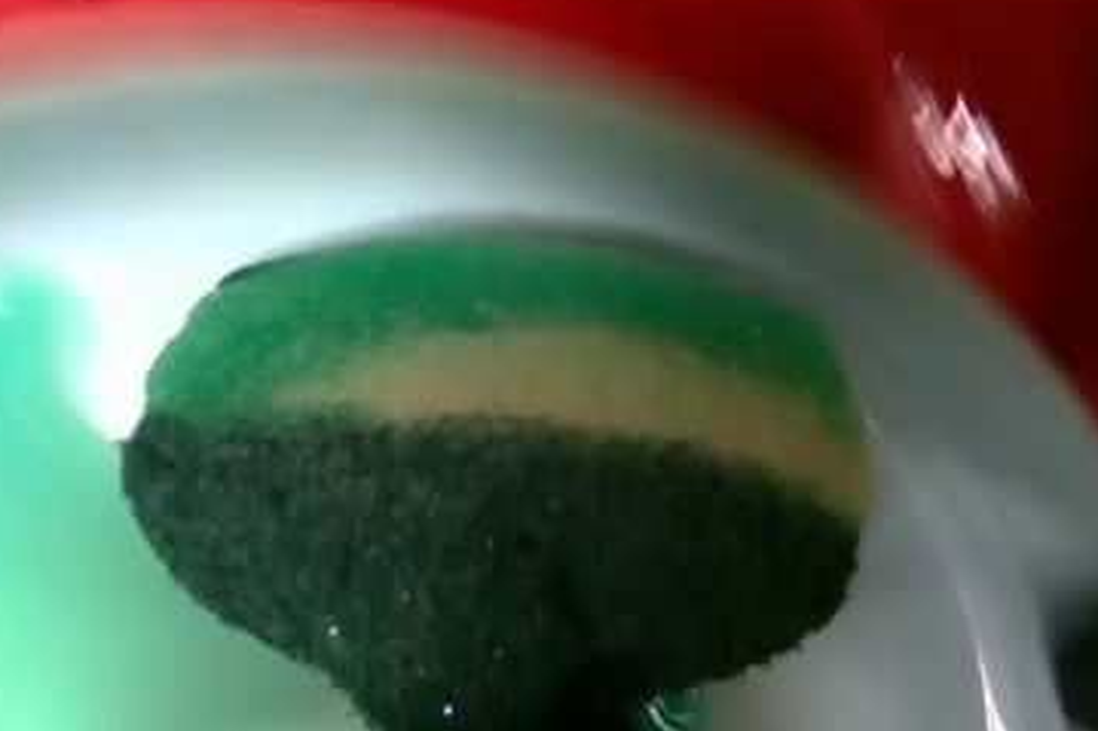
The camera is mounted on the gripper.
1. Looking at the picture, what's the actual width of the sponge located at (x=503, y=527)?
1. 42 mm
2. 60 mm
1
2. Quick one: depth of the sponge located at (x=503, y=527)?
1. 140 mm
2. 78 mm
2
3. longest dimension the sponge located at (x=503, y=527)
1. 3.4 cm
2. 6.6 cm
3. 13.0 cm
2
